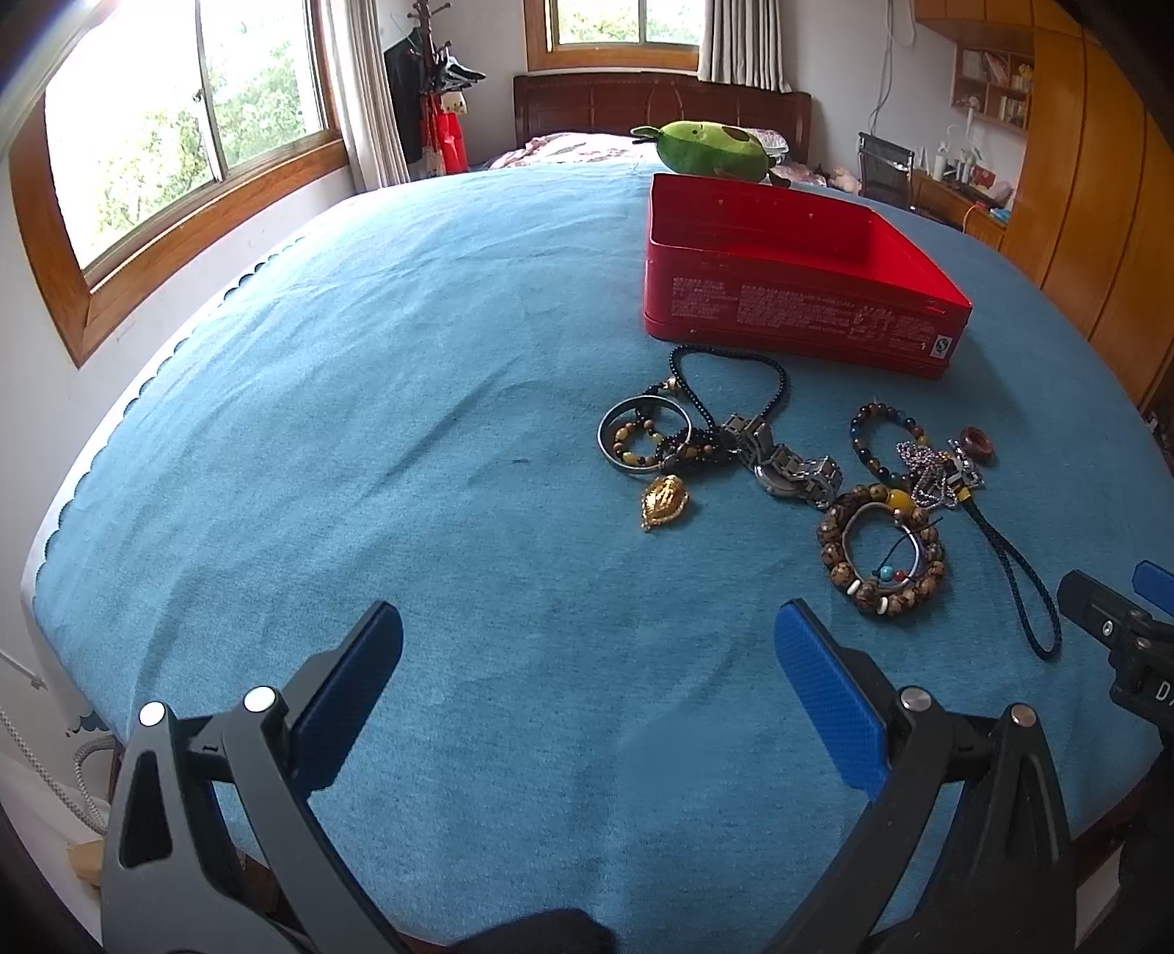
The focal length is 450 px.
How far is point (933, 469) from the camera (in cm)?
20.8
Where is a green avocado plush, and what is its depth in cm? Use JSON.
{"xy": [709, 151], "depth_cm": 53.7}
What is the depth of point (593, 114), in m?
2.056
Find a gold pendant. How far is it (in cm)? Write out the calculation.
Position in the image: (665, 501)
Opposite edges: (640, 508), (687, 492)
Size in pixels = sqrt((687 - 640)^2 + (508 - 492)^2) = 50 px
True size: about 2.4 cm
Depth = focal length * true size / size in pixels = 450 * 2.4 / 50 = 21.6 cm
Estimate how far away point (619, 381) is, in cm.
26.5
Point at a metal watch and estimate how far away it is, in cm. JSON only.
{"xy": [797, 470], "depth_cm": 21.0}
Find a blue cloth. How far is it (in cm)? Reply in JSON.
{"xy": [367, 412], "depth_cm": 25.9}
